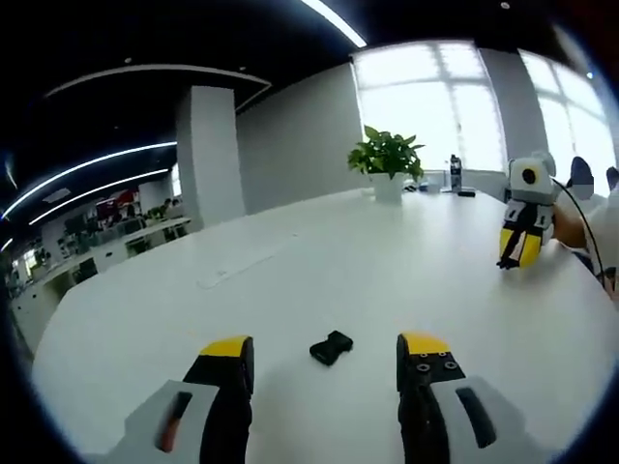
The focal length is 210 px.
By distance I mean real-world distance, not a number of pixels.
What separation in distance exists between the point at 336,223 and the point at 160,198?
542.3 cm

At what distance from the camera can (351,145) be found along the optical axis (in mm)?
2368

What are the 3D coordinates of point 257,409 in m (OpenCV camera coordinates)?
(-0.036, 0.099, 0.088)

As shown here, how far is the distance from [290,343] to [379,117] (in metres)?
2.678

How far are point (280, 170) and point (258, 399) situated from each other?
3.276 metres

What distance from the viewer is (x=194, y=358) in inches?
5.03

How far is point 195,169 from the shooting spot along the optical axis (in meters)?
2.110

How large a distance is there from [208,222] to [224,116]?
5.077 feet

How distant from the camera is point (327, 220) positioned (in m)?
0.559

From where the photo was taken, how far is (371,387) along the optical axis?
0.098 metres

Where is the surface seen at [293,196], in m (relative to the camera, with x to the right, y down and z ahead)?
(-0.376, -0.719, 3.099)

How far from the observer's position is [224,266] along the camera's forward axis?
0.324 metres

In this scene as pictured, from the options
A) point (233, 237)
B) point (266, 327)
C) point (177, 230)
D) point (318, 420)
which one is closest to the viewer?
point (318, 420)

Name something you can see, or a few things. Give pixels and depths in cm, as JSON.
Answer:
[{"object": "white table", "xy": [319, 270], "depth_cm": 27.3}]

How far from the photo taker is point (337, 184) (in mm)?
2650

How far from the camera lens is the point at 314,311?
185 mm

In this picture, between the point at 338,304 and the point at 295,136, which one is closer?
the point at 338,304

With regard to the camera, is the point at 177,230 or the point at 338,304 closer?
the point at 338,304
